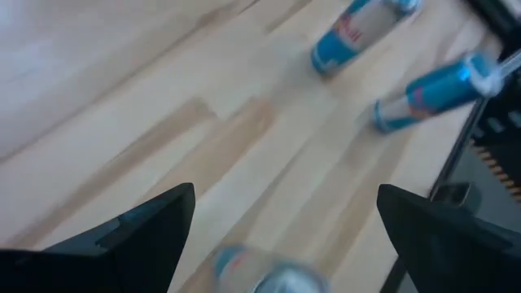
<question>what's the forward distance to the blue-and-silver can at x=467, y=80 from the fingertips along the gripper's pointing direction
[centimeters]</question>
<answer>16.7</answer>
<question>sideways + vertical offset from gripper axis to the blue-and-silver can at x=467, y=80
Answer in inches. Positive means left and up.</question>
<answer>-7.5, 1.3</answer>
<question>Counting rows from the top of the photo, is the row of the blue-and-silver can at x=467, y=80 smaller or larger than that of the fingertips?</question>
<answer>smaller</answer>
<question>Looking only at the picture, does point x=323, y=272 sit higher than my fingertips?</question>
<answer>no</answer>
